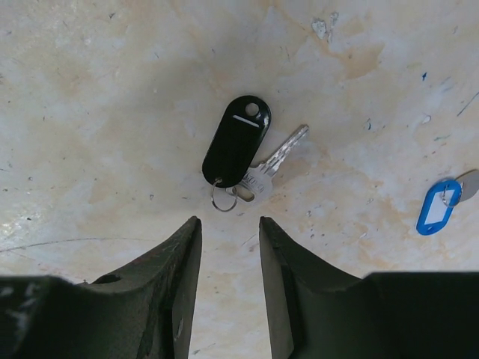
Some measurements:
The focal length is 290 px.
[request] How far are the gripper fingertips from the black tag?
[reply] 2.0 inches.
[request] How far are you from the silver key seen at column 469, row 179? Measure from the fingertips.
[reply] 6.5 inches.
